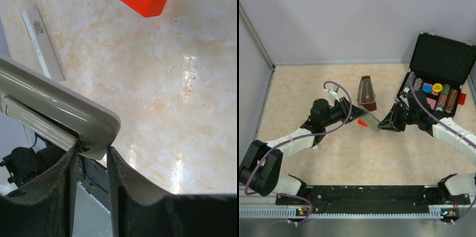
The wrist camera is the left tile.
<question>how far forward must the claw go to be level with the slim white bar at pixel x=42, y=45
Measure in cm. Leave out the unit.</question>
<answer>30.6</answer>
<question>Test item: indicate whether the slim white bar at pixel x=42, y=45 is located left or right of the gripper.</question>
<answer>left</answer>
